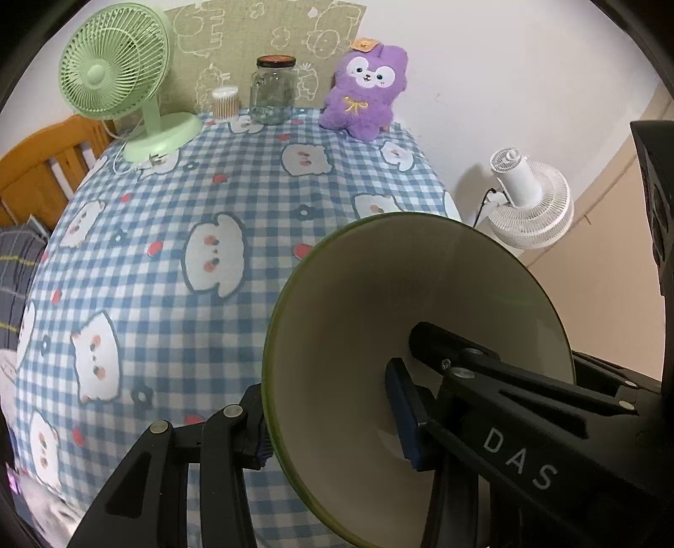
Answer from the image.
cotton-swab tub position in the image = [226, 101]
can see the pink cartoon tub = NO.
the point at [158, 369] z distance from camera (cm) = 19.6
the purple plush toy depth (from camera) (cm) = 35.5
